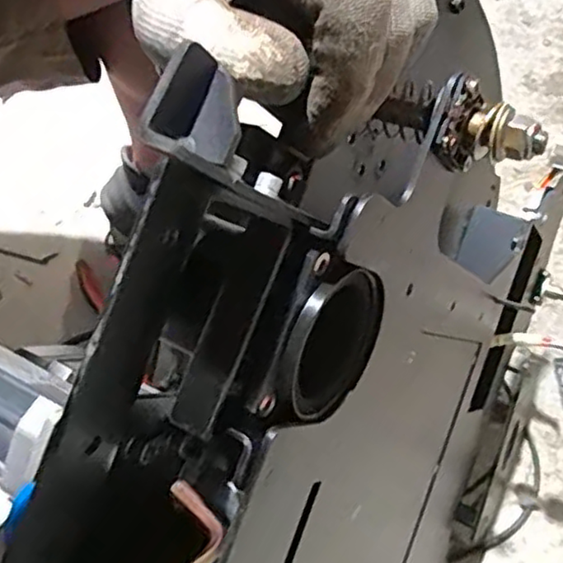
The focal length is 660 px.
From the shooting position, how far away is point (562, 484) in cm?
65.5

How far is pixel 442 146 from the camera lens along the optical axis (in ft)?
0.75

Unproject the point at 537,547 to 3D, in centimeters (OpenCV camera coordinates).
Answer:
(24.6, 25.1, 63.4)

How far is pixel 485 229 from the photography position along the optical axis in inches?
17.78

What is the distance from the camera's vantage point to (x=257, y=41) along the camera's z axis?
0.578ft

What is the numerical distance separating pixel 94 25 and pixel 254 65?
0.33 m

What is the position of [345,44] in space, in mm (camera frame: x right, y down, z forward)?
(18, -67, 178)

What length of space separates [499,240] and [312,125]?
279 mm

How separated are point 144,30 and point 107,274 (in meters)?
0.61

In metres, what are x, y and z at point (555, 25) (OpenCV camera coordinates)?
(0.428, -0.399, 0.945)

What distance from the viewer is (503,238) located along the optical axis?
44.2 centimetres

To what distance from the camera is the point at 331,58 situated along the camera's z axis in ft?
0.60

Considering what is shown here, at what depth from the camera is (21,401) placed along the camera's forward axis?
260 mm

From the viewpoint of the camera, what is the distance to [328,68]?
185 mm

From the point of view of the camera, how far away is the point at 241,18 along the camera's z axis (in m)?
0.18
